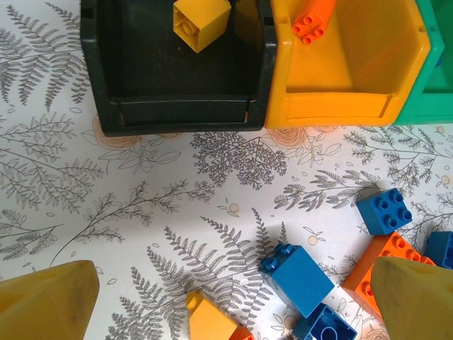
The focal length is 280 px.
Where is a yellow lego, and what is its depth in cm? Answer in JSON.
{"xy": [202, 20], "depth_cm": 22.4}
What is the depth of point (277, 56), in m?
0.18
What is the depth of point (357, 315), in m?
0.23
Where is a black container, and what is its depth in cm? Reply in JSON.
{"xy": [176, 113], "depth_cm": 19.9}
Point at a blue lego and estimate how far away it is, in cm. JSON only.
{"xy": [298, 276], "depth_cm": 19.3}
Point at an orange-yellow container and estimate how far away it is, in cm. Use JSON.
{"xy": [333, 107], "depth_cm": 22.2}
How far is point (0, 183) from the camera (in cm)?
20.0
